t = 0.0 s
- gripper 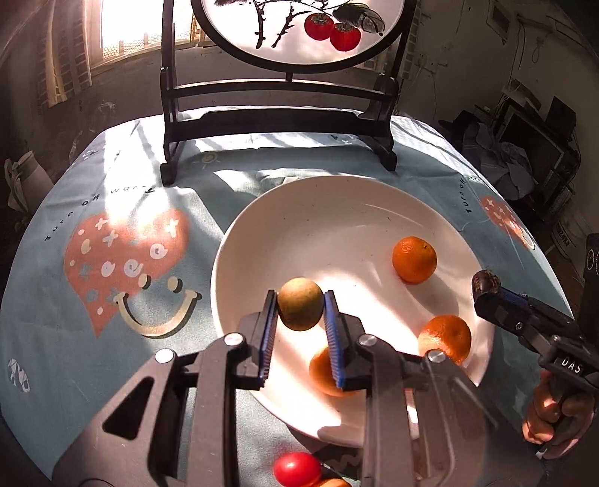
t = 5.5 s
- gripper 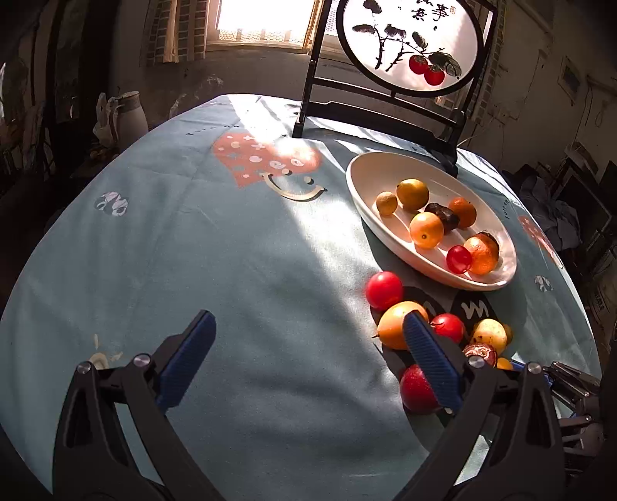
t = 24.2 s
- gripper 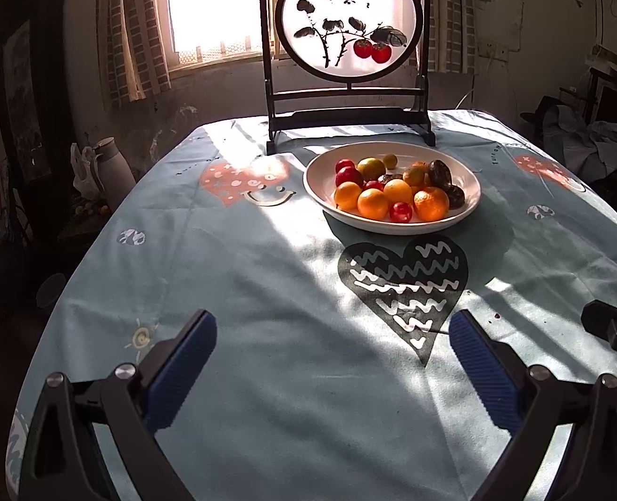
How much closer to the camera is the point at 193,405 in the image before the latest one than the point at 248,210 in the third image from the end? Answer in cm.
8.9
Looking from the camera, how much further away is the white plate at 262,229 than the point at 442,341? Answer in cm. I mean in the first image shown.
7.4
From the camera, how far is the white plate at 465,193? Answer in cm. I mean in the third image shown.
37.0
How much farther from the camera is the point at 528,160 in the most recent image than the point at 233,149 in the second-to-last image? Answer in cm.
15.7
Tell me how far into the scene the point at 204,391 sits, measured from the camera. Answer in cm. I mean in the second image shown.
11.5
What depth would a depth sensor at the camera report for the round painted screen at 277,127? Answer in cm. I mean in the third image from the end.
32.2
